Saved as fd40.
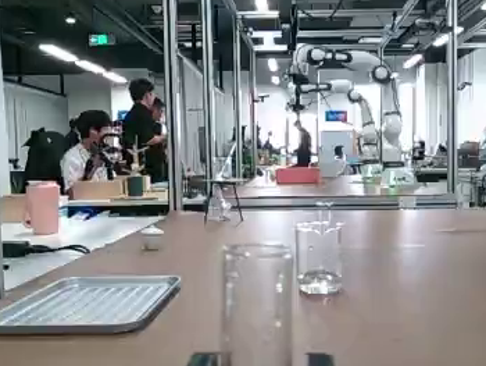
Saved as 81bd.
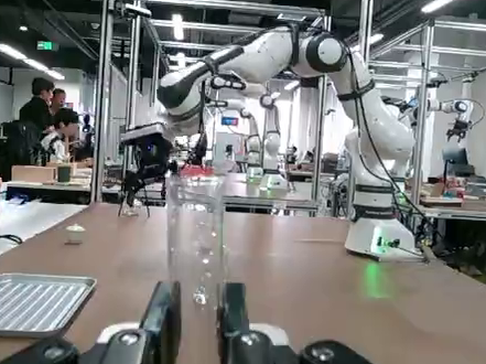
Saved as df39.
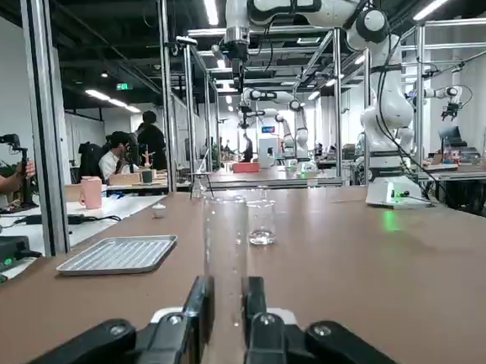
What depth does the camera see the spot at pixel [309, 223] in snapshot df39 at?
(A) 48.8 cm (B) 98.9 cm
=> (B) 98.9 cm
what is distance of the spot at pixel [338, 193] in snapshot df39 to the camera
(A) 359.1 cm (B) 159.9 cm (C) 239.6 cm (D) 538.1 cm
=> (B) 159.9 cm
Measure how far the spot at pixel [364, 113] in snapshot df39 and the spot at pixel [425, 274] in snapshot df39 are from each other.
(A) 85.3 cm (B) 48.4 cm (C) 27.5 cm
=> (A) 85.3 cm
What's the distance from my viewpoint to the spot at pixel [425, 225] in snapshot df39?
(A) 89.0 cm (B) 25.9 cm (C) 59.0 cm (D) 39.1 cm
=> (A) 89.0 cm
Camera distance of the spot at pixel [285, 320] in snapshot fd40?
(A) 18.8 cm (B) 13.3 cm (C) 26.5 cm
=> (B) 13.3 cm
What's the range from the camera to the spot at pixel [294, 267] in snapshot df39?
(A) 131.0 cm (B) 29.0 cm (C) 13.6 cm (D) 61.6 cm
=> (D) 61.6 cm
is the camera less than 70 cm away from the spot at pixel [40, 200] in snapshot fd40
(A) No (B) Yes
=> (A) No
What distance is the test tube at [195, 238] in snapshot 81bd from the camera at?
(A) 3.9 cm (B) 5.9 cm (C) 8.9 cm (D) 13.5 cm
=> (D) 13.5 cm
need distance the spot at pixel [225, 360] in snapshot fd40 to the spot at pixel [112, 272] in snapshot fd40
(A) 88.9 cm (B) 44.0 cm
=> (A) 88.9 cm
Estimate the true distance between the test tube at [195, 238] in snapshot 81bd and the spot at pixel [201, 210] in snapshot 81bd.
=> 0.9 cm
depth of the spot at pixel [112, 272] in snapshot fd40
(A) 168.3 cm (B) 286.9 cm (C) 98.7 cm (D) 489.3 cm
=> (C) 98.7 cm
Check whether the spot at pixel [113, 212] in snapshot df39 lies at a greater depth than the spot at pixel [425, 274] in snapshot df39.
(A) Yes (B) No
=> (A) Yes
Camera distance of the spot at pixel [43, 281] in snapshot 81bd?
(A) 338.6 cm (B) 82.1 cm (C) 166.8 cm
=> (B) 82.1 cm
